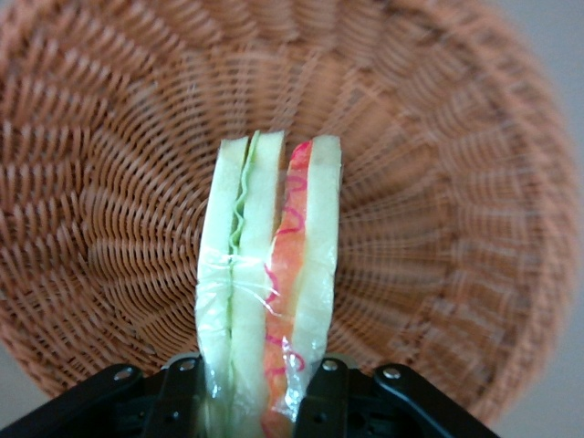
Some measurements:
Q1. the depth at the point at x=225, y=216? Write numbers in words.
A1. thirteen centimetres

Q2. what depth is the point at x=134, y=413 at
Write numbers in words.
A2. ten centimetres

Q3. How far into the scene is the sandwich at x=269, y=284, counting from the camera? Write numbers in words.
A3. twelve centimetres

